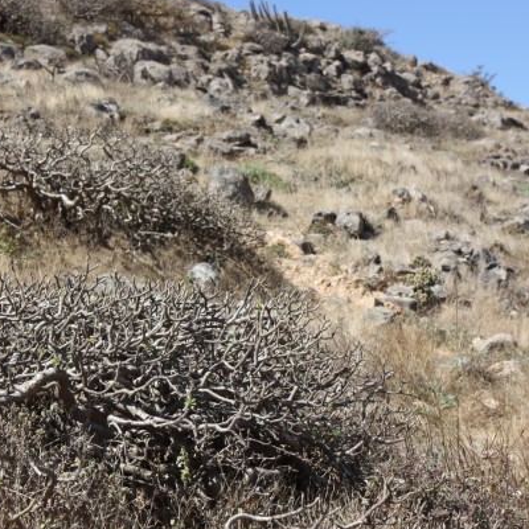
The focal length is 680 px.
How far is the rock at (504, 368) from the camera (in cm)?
600.4
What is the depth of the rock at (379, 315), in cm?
699.2
